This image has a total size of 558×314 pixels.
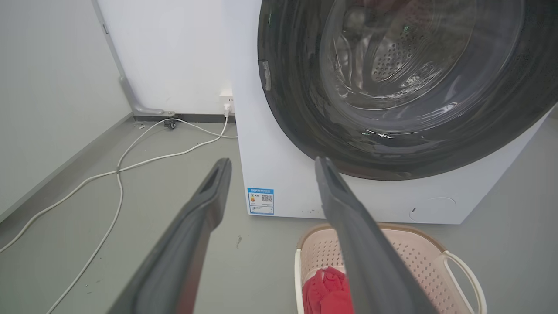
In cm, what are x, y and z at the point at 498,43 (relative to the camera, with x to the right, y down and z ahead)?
(36.1, -17.3, 33.0)

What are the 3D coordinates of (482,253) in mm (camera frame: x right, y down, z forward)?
(557, 284, 552)

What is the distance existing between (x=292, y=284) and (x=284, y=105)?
1.408 feet

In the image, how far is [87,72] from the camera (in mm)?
849

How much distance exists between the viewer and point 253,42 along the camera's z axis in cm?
35.0

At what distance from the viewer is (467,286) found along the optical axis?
1.506 feet

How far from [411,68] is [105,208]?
98.5 centimetres

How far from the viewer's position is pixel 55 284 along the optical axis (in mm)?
519

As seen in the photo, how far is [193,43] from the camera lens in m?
0.940

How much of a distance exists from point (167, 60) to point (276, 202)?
85.5 cm

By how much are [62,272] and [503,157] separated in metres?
1.144

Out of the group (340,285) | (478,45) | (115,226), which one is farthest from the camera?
(115,226)

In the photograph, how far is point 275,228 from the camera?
64.6 centimetres

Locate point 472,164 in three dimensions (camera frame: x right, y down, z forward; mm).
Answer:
(446, 35, 475)

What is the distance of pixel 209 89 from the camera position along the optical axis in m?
1.075

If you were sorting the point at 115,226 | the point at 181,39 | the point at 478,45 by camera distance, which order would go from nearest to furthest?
1. the point at 478,45
2. the point at 115,226
3. the point at 181,39

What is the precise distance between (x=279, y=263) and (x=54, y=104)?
94.4 centimetres

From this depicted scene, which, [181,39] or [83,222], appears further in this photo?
[181,39]

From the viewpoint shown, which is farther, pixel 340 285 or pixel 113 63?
pixel 113 63

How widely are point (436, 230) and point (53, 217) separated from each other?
1242 millimetres

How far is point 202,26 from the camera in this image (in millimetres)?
893

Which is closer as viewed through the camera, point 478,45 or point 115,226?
point 478,45

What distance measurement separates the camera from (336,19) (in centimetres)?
33.8
